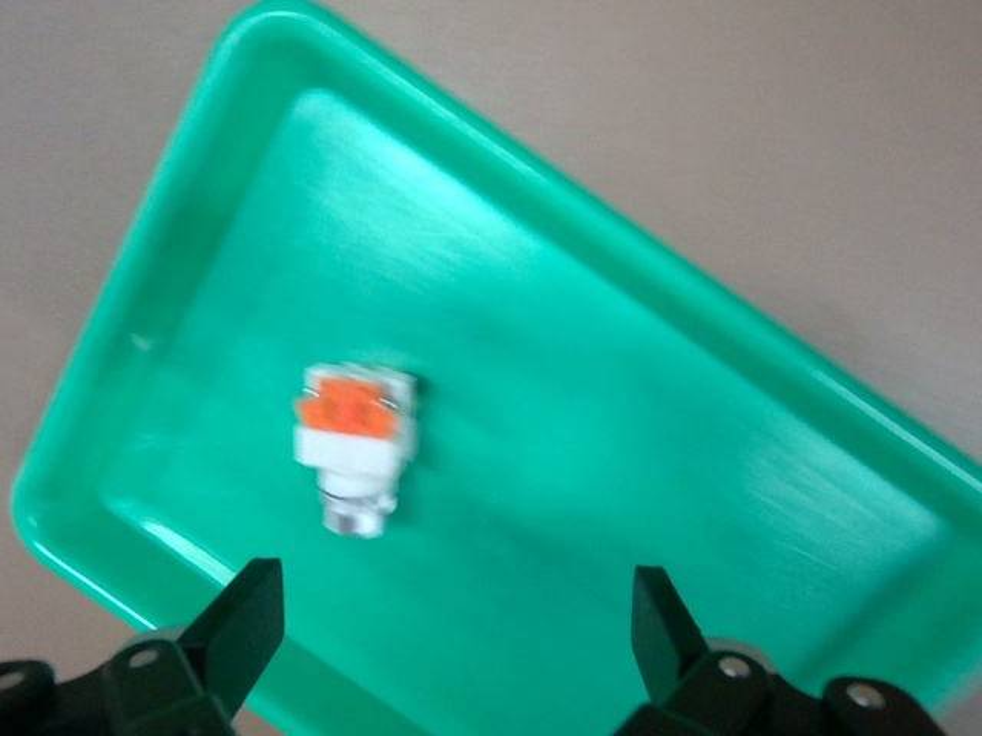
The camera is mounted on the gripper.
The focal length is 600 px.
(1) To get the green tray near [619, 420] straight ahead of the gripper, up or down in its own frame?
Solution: up
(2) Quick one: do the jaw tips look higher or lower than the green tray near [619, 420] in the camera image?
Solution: lower
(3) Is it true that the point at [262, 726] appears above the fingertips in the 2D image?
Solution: no
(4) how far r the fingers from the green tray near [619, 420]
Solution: 9.7 cm
